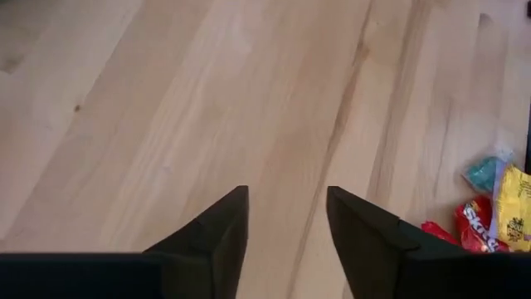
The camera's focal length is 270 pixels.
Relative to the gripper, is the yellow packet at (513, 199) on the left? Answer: no
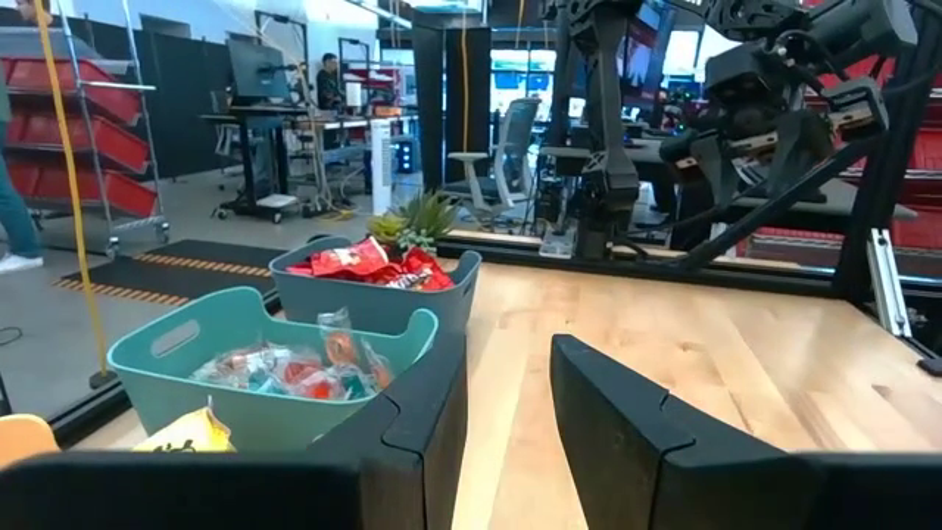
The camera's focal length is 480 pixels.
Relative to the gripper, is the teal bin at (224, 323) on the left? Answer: yes
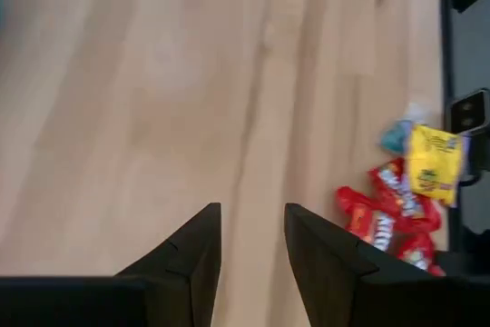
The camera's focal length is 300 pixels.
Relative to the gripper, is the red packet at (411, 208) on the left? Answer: no
